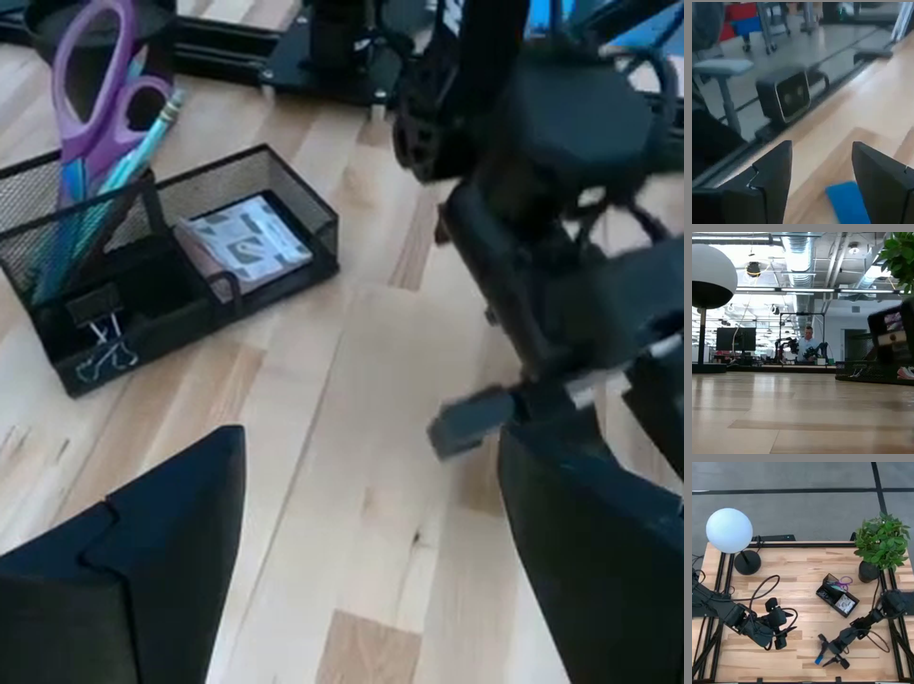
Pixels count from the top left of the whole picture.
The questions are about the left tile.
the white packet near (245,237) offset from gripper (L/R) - 0.067 metres to the left
